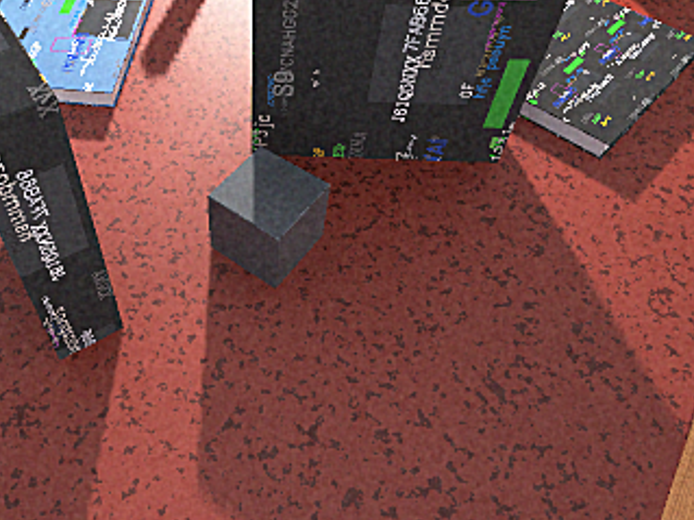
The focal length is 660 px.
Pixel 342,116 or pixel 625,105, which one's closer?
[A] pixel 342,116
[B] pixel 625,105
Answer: A
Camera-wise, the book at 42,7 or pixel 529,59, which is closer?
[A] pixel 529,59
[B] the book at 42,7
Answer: A
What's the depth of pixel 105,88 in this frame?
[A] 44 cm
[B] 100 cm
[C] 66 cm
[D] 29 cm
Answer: A
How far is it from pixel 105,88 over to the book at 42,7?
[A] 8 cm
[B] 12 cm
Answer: B
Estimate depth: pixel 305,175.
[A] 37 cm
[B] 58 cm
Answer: A
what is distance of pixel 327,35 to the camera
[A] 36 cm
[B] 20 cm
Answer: A
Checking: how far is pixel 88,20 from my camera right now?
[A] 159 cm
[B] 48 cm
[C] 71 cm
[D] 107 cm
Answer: B
